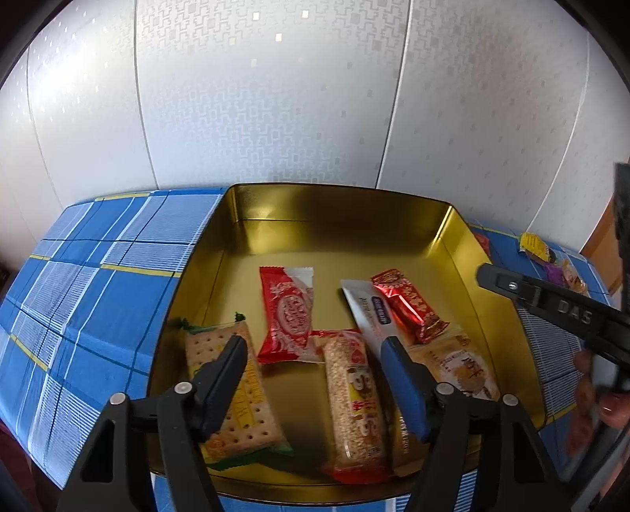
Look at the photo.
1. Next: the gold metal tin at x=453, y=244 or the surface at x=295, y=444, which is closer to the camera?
That's the surface at x=295, y=444.
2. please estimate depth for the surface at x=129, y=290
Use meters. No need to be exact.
Approximately 0.21 m.
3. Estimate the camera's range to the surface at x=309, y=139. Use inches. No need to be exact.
The depth is 12 in.
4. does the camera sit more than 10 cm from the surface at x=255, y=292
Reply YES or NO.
YES
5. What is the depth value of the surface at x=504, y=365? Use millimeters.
164 mm from the camera.
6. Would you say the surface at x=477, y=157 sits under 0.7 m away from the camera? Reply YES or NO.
YES
